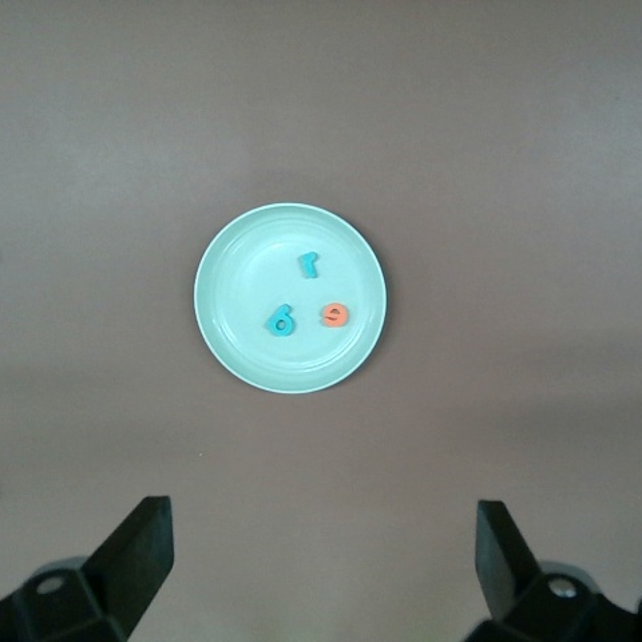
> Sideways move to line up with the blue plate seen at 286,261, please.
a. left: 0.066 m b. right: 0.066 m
a
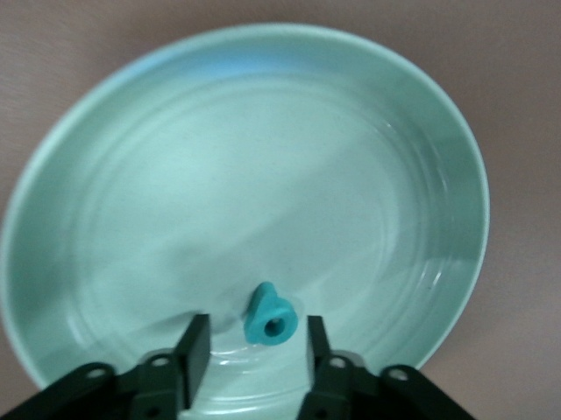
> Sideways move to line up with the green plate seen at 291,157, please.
right: 0.014 m
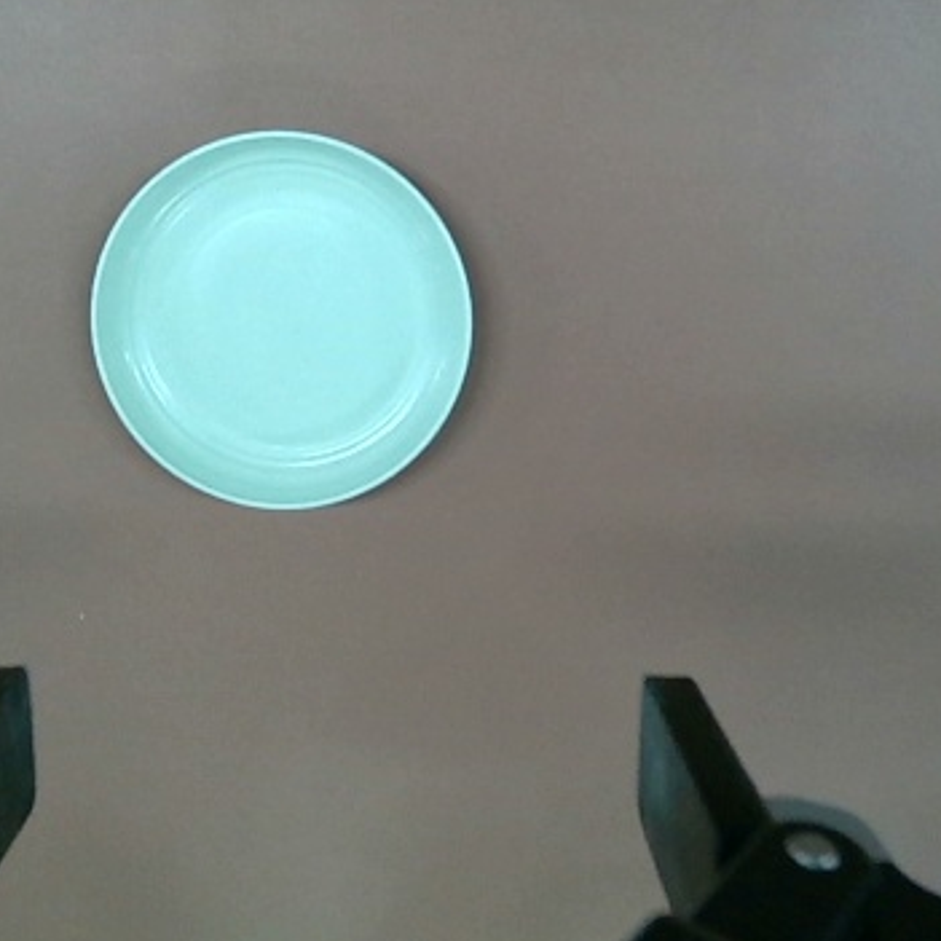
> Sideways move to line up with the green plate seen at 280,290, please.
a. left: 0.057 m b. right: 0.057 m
a
